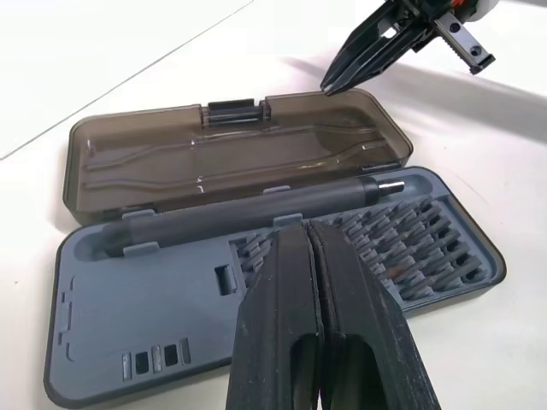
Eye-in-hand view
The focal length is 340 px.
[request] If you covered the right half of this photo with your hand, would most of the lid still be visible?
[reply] yes
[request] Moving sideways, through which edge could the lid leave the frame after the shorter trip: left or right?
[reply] left
